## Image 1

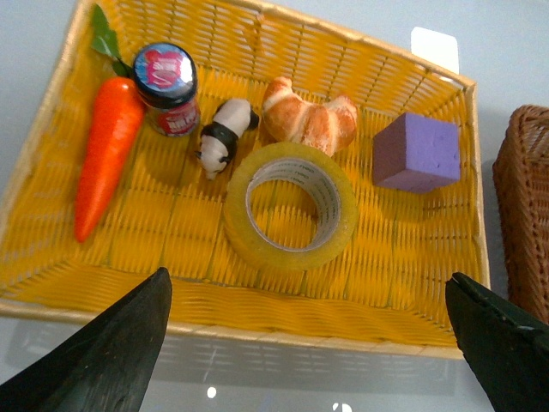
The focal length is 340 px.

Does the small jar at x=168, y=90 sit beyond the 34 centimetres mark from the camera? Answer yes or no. no
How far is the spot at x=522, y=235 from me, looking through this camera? roughly 32.3 centimetres
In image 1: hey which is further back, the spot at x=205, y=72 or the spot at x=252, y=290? the spot at x=205, y=72
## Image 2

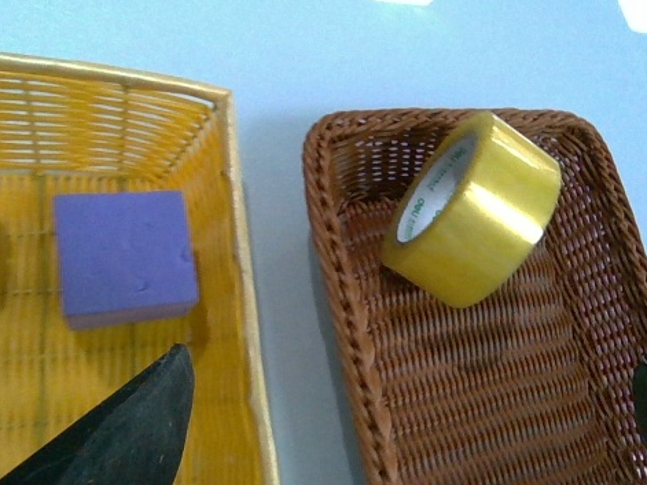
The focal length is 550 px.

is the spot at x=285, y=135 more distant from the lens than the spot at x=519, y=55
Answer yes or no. no
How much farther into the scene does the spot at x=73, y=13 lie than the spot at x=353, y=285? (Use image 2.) roughly 7.0 centimetres
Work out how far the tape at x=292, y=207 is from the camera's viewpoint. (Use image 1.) roughly 33.4 centimetres
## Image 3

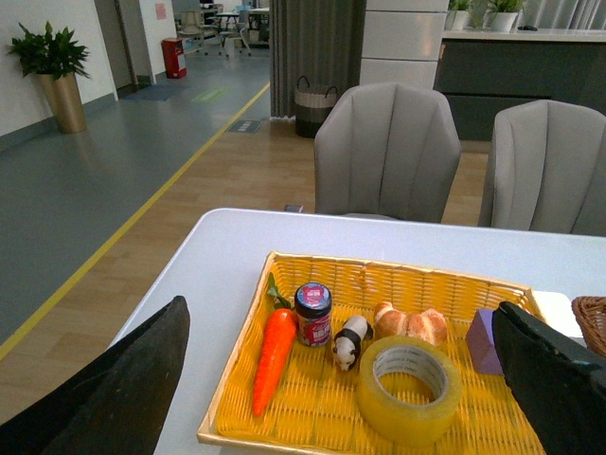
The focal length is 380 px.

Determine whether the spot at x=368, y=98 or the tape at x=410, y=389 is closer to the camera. the tape at x=410, y=389
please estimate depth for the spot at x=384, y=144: roughly 105.2 centimetres
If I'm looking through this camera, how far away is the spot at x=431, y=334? roughly 48.0 centimetres
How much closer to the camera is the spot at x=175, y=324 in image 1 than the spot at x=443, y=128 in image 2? 14.3 centimetres
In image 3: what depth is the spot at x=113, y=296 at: roughly 164.5 centimetres
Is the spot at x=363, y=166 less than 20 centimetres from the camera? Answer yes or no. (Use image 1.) no
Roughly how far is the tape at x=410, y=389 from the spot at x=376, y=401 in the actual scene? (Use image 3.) roughly 8.9 centimetres
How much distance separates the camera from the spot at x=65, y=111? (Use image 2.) roughly 30.5 centimetres
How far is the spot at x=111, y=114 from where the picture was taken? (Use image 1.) roughly 27.8 centimetres
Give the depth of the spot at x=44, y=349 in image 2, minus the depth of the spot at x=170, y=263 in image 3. -39.6 centimetres
